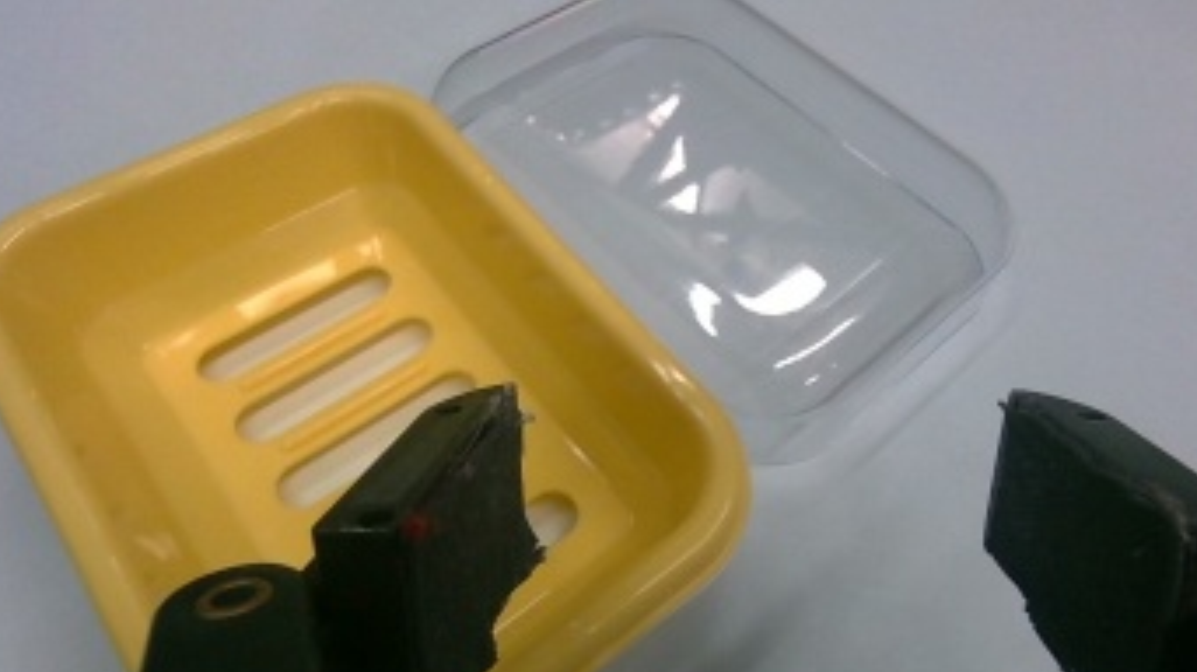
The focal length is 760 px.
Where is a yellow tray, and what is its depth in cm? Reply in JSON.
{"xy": [222, 313], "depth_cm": 16.1}
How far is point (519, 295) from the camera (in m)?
0.154
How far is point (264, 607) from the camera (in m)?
0.066
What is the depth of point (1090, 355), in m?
0.185
